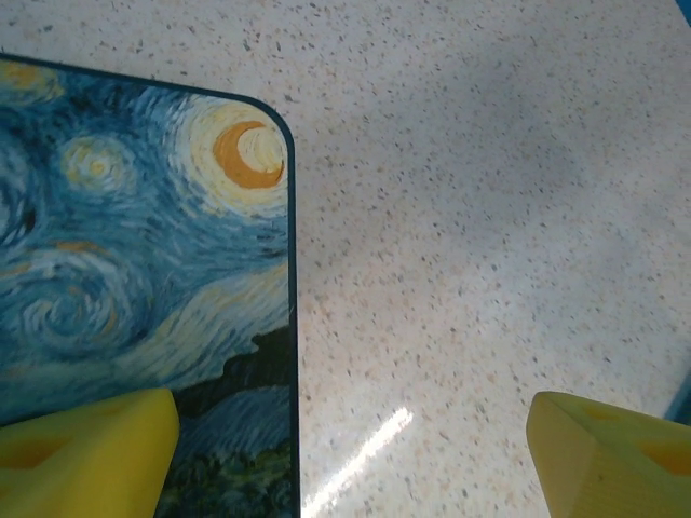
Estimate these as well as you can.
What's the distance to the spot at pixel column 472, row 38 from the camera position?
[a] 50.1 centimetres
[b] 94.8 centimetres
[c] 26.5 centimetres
c

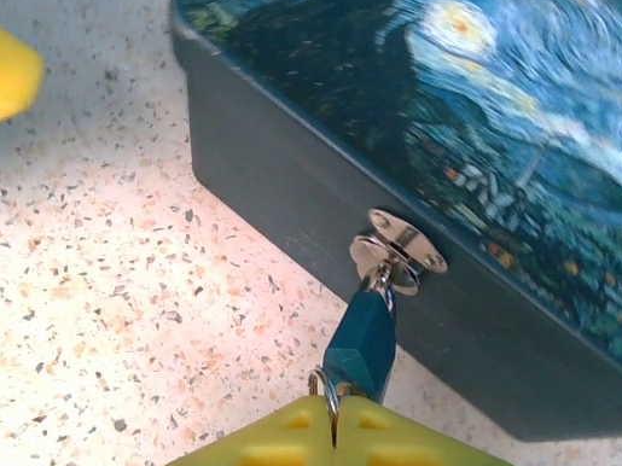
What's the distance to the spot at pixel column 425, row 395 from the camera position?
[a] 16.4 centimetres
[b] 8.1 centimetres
a

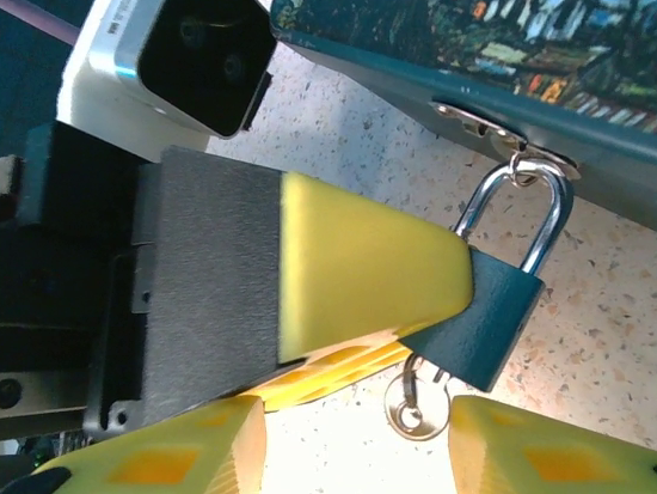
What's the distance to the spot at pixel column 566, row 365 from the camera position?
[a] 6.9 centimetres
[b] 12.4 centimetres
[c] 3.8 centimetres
b

